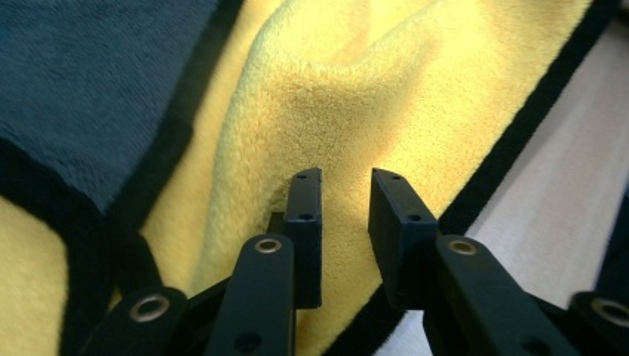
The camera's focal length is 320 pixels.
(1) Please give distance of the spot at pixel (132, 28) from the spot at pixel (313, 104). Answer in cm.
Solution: 8.4 cm
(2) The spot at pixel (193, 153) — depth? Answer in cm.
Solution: 11.1 cm
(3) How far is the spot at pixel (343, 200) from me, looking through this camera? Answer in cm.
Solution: 10.9 cm
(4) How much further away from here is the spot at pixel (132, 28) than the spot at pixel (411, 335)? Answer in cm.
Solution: 4.0 cm
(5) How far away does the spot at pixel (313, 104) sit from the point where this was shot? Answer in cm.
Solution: 12.0 cm
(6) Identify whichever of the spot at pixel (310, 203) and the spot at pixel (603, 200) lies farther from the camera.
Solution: the spot at pixel (603, 200)
